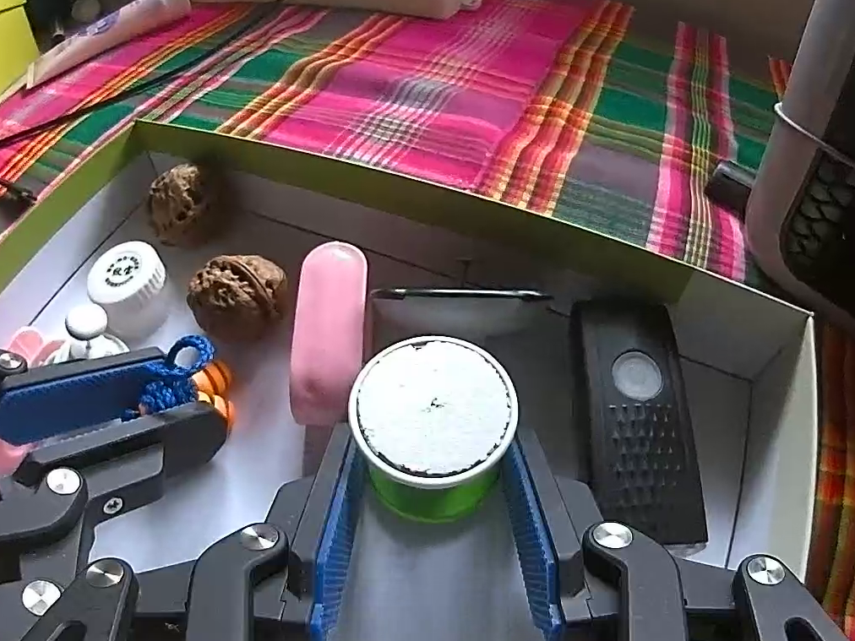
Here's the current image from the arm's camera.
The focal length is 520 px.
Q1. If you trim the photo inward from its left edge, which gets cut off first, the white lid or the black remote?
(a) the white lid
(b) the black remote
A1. a

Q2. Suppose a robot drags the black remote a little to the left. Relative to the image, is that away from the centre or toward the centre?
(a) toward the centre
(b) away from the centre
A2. a

